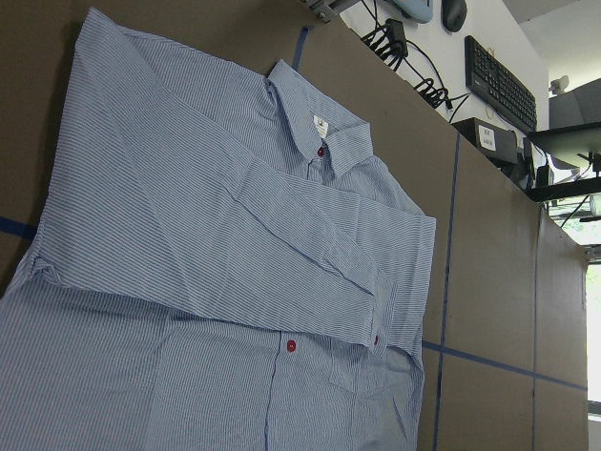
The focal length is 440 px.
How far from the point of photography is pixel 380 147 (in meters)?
0.66

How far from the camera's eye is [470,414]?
0.76 m

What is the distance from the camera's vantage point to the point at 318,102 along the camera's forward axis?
56.7 centimetres

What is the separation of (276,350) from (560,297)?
97.8 cm

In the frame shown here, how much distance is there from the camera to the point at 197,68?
17.63 inches

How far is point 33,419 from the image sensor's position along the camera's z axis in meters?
0.32

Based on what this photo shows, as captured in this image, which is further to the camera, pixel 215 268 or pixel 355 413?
pixel 355 413

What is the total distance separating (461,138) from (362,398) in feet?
1.74

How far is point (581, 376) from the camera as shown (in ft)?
3.96

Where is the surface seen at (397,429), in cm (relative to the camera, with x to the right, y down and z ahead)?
(13.3, 28.0, 60.7)

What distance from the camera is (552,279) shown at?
3.698 ft

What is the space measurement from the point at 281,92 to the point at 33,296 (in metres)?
0.32

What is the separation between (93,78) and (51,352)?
8.75 inches

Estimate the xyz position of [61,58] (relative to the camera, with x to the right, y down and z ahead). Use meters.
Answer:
(-0.193, -0.135, 0.358)

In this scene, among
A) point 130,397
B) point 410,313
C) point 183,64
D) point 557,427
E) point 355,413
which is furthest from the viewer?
point 557,427

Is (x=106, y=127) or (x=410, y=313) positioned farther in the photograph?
(x=410, y=313)

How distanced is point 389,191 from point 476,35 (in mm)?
802

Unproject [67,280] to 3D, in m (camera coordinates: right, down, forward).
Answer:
(-0.169, 0.040, 0.320)

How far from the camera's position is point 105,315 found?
0.36m

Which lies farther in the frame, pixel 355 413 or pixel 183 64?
pixel 355 413

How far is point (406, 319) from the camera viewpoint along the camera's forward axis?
0.63 metres

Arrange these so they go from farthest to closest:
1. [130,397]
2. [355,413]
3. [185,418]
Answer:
[355,413] → [185,418] → [130,397]

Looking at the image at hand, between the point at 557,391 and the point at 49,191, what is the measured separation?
1.17 metres
